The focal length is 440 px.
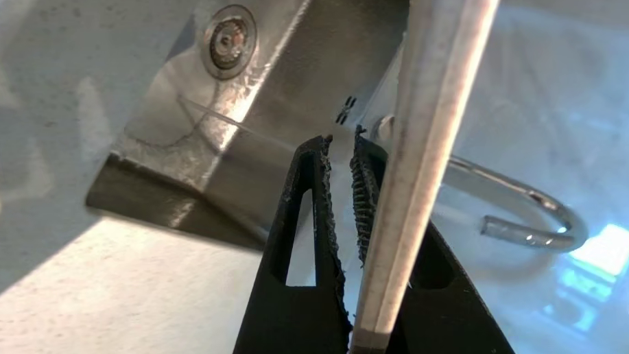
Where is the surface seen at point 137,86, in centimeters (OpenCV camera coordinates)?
(-12.9, -6.5, 31.5)

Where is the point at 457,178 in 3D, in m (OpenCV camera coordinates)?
(0.223, 0.001, 0.706)

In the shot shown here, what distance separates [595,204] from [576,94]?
0.176m

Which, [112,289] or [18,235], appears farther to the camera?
[112,289]

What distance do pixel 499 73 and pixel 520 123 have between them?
0.322ft

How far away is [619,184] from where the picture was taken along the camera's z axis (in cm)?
64.8

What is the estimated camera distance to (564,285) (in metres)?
0.642

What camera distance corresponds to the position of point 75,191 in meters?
0.308

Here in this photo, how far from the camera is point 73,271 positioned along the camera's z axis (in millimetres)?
335

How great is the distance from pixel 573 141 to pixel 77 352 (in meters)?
0.703

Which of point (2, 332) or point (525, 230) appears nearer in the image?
point (2, 332)

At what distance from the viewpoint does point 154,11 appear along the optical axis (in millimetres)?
300

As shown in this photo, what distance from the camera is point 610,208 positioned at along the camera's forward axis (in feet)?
2.117

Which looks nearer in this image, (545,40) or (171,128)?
(171,128)

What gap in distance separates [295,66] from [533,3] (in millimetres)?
423

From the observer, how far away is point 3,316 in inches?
11.84

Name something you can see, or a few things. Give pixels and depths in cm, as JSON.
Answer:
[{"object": "faucet", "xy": [538, 237], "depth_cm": 48.0}]

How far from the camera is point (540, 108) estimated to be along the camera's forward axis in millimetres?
716
